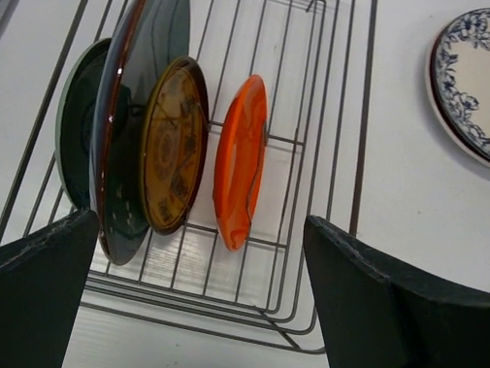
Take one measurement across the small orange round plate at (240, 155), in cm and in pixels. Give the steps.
Real size ≈ 13.2 cm
Edges: (227, 247), (251, 76)
Size in the image = √((251 - 227)² + (247 - 76)²) = 173 px
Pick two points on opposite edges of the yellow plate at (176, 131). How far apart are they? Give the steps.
Real size ≈ 14.5 cm
Edges: (164, 233), (183, 56)
Size in the image = √((183 - 164)² + (233 - 56)²) = 178 px
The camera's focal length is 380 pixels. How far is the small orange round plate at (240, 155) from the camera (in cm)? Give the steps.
Depth = focal length · real size / size in the image = 380 · 13.2 / 173 = 29.0 cm
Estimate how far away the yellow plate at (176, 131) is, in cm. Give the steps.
Depth = focal length · real size / size in the image = 380 · 14.5 / 178 = 31.0 cm
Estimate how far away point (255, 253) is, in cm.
38.1
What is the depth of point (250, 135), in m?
0.303
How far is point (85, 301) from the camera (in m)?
0.352
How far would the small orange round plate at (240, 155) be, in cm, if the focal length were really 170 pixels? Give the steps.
Depth = focal length · real size / size in the image = 170 · 13.2 / 173 = 13.0 cm
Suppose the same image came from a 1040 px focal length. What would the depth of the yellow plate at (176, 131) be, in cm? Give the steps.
Depth = focal length · real size / size in the image = 1040 · 14.5 / 178 = 84.7 cm
